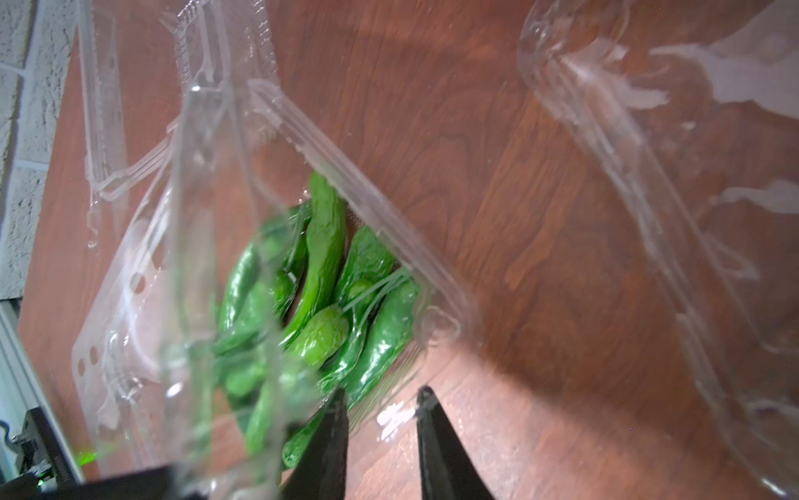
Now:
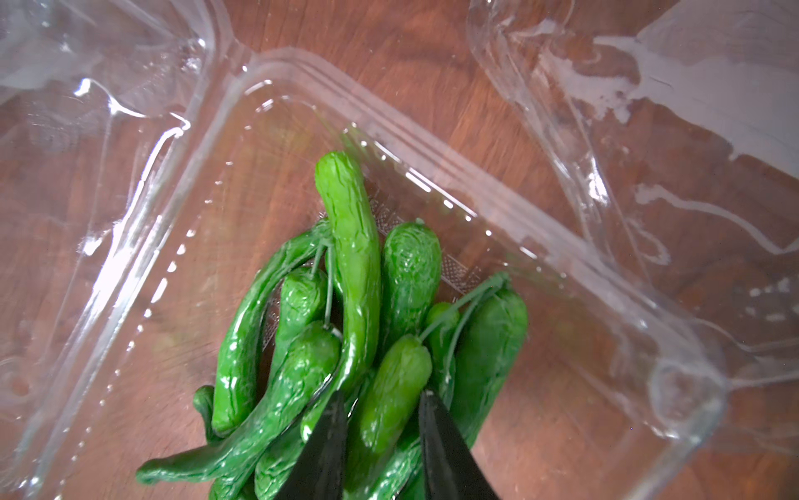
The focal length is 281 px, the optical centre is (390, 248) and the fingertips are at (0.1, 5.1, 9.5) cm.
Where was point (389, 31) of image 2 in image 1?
[447, 67]
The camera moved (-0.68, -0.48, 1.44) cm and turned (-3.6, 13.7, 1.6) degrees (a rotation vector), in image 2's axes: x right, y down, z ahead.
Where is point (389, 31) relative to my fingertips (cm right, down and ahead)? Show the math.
Match in image 1: (447, 67)
Lens distortion: small
With the camera's turn undone = (447, 67) rotated by (3.6, -13.7, -1.6) degrees = (375, 44)
Parallax in x = 375 − 389 = -14 px
Pixels from centre = 375 − 390 = -15 px
Depth = (focal length × move right − pixels from centre × move ahead) ÷ parallax = (281 × (-0.68) − (-15) × 1.44) ÷ (-14) = (-191.08 − (-21.6)) ÷ (-14) = -169.48 ÷ (-14) = 12.1 cm
Right of the camera ≈ -0.1 cm
Down from the camera ≈ -8.7 cm
From the fingertips = (right, down, depth) − fingertips = (-0.1, -8.7, 12.1) − (0.1, 5.1, 9.5) = (-0.2, -13.8, 2.6) cm
Would closing now pinch that exact spot? no
